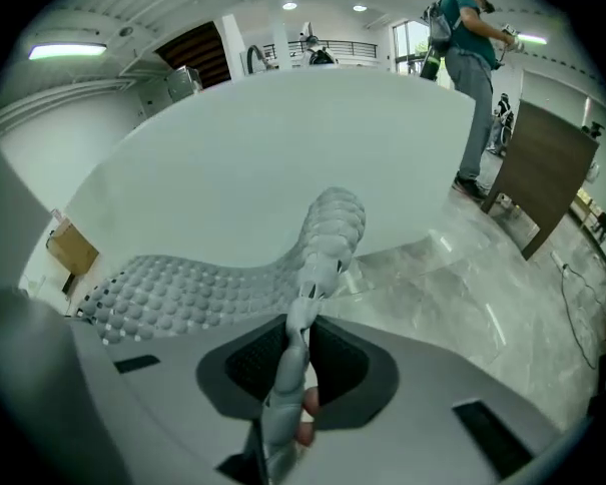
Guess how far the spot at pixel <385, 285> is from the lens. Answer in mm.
465 mm

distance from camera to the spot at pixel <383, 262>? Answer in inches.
20.7 in

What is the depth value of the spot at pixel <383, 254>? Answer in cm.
55.3 cm

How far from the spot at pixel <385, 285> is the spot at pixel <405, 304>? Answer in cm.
8.9 cm

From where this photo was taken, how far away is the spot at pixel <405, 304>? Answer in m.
0.408 m

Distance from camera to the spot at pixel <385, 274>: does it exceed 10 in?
yes

